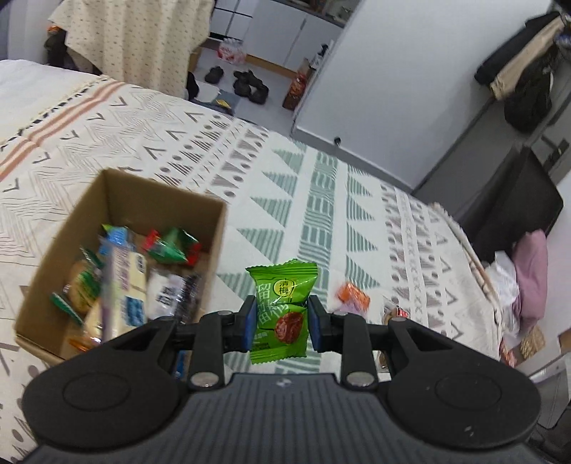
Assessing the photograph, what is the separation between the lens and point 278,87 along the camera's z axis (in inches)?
76.61

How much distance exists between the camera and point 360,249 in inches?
17.76

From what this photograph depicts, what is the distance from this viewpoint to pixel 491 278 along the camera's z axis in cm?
55.4

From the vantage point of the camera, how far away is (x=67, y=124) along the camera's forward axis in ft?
1.21

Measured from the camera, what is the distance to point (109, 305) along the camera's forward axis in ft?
0.64

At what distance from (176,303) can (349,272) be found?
27.5 centimetres

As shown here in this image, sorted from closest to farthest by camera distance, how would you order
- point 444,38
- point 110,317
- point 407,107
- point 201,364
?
point 201,364 < point 110,317 < point 444,38 < point 407,107

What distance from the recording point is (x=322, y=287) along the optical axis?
370 mm

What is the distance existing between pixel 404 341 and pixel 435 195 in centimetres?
163.0

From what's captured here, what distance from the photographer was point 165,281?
0.24 m

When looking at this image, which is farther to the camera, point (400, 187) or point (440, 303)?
point (400, 187)

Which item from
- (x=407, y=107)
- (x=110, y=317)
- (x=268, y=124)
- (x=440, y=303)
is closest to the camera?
(x=110, y=317)

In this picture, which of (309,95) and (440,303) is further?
(309,95)

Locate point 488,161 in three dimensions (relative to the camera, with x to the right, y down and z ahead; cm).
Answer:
(105.5, -39.3, 102.4)

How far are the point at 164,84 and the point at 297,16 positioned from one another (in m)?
1.90

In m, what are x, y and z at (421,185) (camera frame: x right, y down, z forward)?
(0.925, -0.348, 1.586)

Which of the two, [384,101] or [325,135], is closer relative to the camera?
[384,101]

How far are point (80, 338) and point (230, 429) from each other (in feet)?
0.75

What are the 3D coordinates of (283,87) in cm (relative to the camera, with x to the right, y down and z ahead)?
(0.1, -126.2, 198.3)

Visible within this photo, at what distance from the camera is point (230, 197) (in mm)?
411

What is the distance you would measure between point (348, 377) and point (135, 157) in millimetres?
456

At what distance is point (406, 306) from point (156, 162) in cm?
49.2

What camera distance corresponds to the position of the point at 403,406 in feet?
0.15
